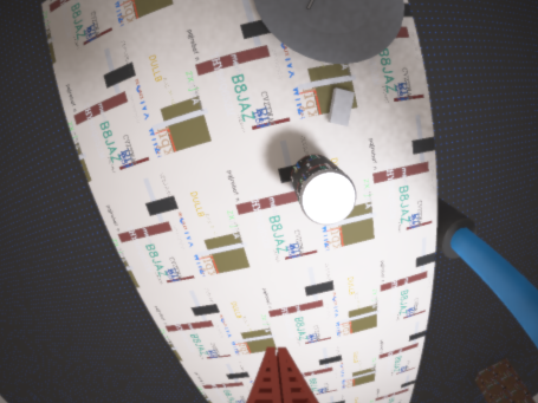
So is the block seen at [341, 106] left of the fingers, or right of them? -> Right, I think.
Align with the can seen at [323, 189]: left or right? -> Looks like right.
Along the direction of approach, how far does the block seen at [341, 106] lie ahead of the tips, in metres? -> 0.32 m along the approach axis.
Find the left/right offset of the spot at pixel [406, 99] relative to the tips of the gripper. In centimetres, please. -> It comes to 23 cm to the right.
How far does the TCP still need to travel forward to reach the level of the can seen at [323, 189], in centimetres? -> 23 cm ahead.
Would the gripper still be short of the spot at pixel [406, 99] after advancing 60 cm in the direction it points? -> no
